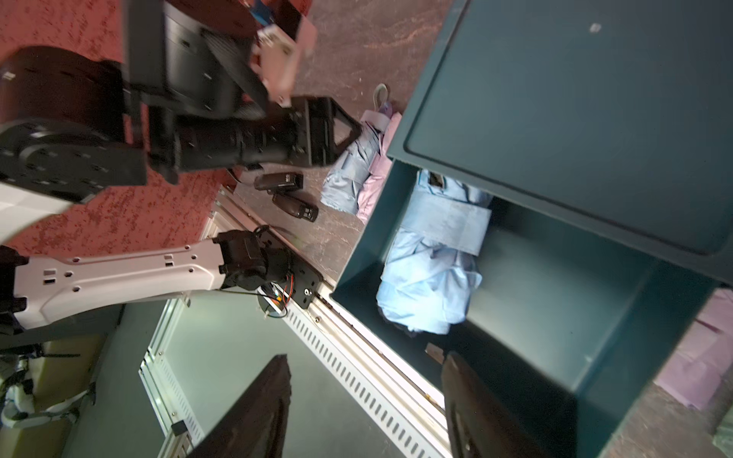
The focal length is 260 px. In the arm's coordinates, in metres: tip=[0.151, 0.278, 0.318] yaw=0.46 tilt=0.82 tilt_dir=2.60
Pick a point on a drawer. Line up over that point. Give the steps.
Drawer: at (555, 317)
Going straight down, the gripper lands at: (438, 326)
Gap right in the picture ~ 0.076 m
Gap up in the picture ~ 0.006 m
Picture right, in the arm's axes = (cos(yaw), sin(yaw)) = (cos(0.46), sin(0.46)) = (0.896, 0.444)
Picture up, in the arm's axes = (-sin(yaw), cos(yaw)) = (-0.444, 0.896)
Move = gap right * picture right + gap up * picture up = 0.076 * (0.896, 0.444) + 0.006 * (-0.444, 0.896) = (0.065, 0.039) m
Target = tip + move = (0.151, 0.278) + (0.065, 0.039) = (0.216, 0.317) m
Distance to move = sqrt(0.065**2 + 0.039**2) = 0.076 m
Already lined up (within 0.02 m)? 0.076 >= 0.02, so no
